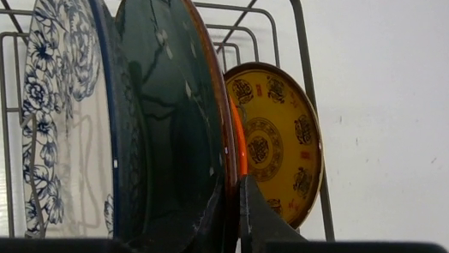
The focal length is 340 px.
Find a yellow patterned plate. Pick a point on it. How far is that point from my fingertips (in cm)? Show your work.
Where the fingertips would meet: pixel (232, 183), depth: about 14.9 cm
Yellow patterned plate: pixel (278, 117), depth: about 27.3 cm
Ahead = object depth - fingertip depth = 27.3 - 14.9 = 12.4 cm
Right of the fingertips: about 3.3 cm
Down from the fingertips: about -3.8 cm
Total distance = sqrt(ahead^2 + right^2 + down^2) = sqrt(12.4^2 + 3.3^2 + (-3.8)^2) = 13.4 cm
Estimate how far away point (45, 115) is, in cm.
25.4
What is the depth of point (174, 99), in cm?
16.3
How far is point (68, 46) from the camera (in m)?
0.21
